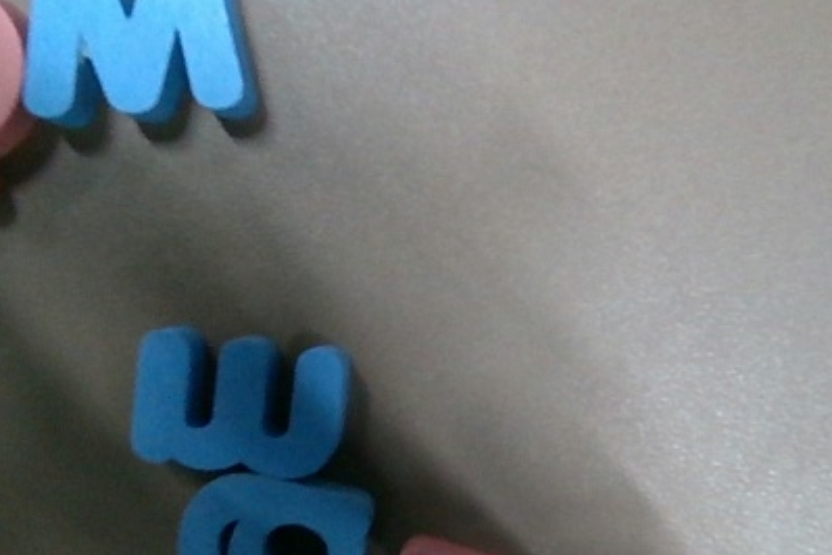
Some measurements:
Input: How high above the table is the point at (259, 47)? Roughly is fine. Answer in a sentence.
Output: It's 0 millimeters up.
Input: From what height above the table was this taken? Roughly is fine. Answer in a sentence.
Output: It's 151 millimeters up.
